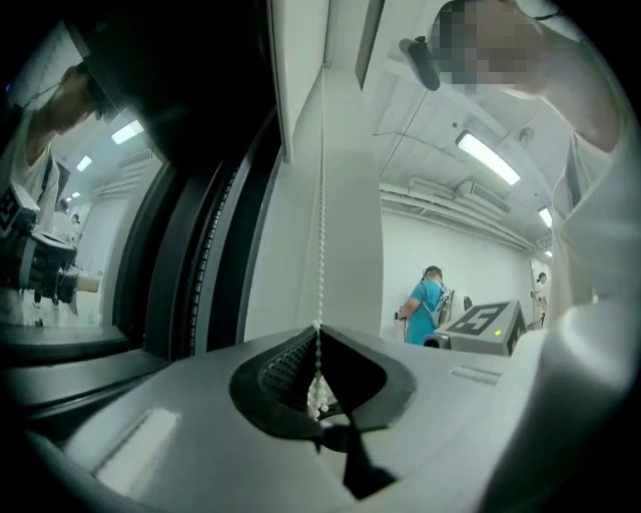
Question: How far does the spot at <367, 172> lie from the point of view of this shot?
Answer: 314 millimeters

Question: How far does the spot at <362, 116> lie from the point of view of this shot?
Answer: 384 millimeters

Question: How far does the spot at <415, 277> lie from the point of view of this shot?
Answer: 1997 millimeters

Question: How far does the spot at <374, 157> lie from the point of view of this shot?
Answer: 330 millimeters

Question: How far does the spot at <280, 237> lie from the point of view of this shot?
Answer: 265 millimeters

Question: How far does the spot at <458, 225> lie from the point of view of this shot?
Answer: 2130 millimeters

